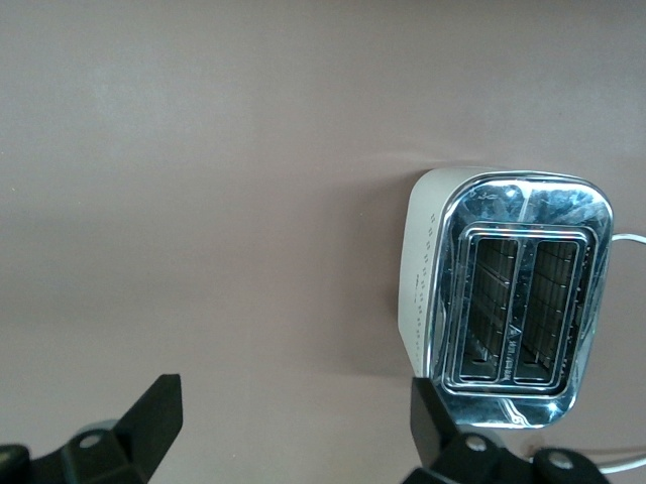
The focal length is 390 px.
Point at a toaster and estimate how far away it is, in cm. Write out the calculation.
Pixel: (506, 252)
Opposite edges: (486, 425), (515, 171)
Apparent span = sqrt((515 - 486)**2 + (425 - 171)**2) = 256 px
Real span ~ 23.8 cm
Depth = focal length * real span / apparent span = 390 * 23.8 / 256 = 36.3 cm
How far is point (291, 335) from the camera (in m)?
0.555
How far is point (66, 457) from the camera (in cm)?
9.9
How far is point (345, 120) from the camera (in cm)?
48.9
